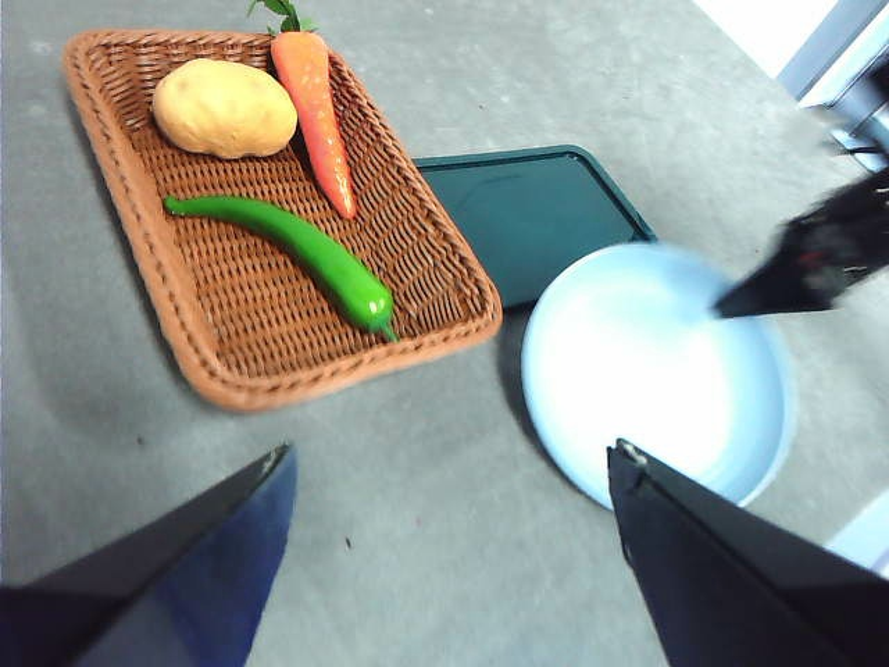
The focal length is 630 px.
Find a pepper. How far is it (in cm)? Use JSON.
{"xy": [293, 249], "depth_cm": 41.4}
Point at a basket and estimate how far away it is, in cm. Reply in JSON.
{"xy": [154, 298], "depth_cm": 31.9}
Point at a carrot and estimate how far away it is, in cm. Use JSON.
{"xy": [317, 102], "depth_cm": 45.4}
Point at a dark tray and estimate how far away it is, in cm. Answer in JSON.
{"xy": [531, 214], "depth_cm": 56.4}
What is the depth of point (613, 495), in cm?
12.9
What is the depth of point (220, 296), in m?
0.39
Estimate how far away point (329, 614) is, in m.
0.32
